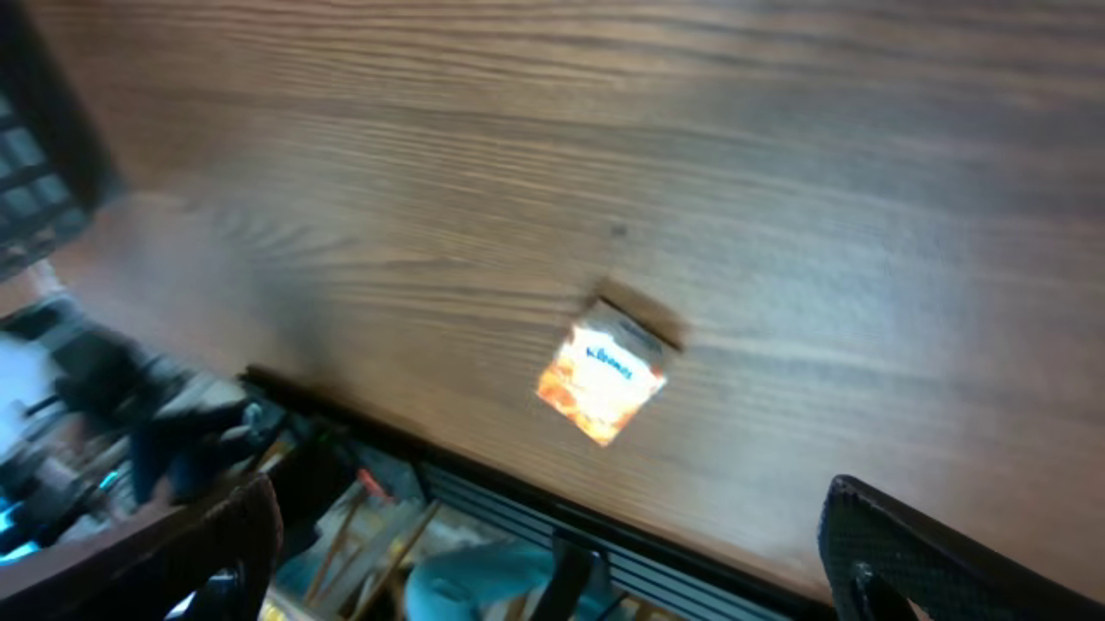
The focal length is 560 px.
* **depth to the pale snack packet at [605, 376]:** 11 inches.
